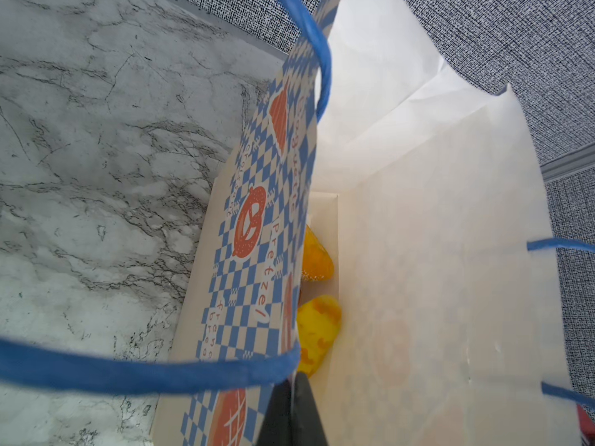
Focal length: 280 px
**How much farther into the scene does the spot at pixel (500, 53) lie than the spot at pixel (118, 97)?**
7.2 inches farther.

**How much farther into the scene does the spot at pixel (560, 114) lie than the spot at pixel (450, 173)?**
14.8 inches farther.

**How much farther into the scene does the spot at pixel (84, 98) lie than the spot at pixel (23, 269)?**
2.5 inches farther.

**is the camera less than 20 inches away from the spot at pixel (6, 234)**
Yes

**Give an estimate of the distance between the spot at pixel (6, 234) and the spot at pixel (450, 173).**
Roughly 15.8 inches.

